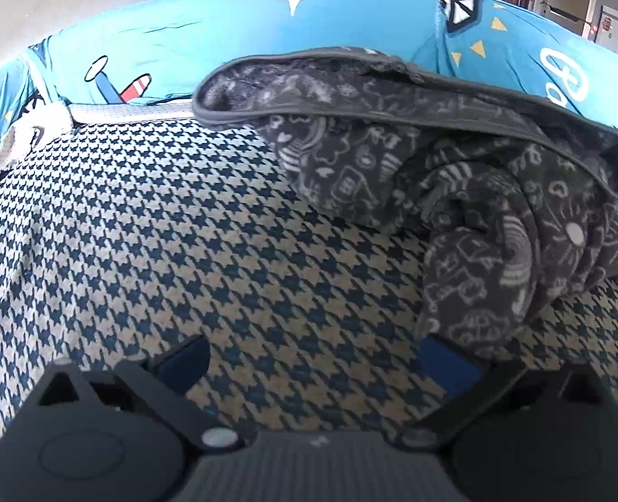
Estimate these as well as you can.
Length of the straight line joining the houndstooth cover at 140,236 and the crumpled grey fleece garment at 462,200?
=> Approximately 26.8 cm.
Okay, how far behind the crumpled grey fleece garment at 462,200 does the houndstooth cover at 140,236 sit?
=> Around 8.9 cm deeper.
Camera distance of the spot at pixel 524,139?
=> It's roughly 16.6 cm from the lens.
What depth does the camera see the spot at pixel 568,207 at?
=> It's about 17.4 cm away.
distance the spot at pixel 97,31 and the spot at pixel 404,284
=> The distance is about 59.1 cm.
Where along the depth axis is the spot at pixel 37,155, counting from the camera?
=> 40.0 cm or so.
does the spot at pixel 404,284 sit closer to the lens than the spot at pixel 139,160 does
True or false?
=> True
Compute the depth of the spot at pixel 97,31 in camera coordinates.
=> Estimated at 38.6 cm.
